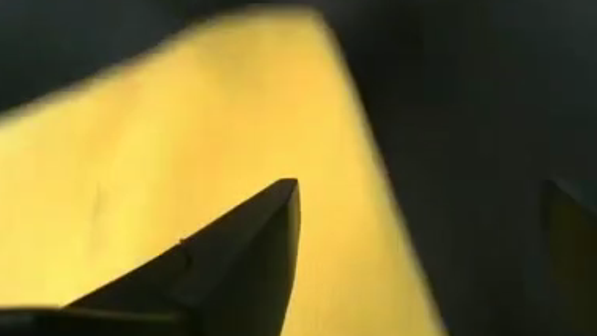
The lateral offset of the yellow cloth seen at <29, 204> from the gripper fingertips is 139 millimetres to the left.
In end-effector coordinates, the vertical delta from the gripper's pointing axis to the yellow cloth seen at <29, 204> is 39 millimetres down.
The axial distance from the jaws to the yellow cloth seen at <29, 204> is 67 millimetres.
